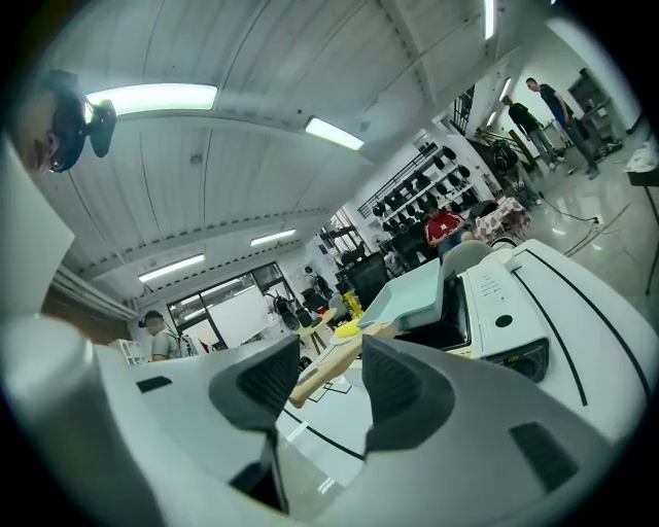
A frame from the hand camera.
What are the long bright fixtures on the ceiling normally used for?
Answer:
Lighting the room
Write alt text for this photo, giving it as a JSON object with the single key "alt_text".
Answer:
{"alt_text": "Wide fisheye view past gripper fingers toward a white table in a bright indoor workspace with people in the background"}
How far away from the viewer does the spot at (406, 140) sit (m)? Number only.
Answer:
2.67
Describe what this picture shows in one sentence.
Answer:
A fisheye view from a gripper shows its two dark-tipped fingers near a wooden handle and a pale blue-green tray on a white table, with several people in a large workshop-like room behind.
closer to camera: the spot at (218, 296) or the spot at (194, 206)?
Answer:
spot at (194, 206)
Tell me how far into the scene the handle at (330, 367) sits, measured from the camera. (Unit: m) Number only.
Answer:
0.13
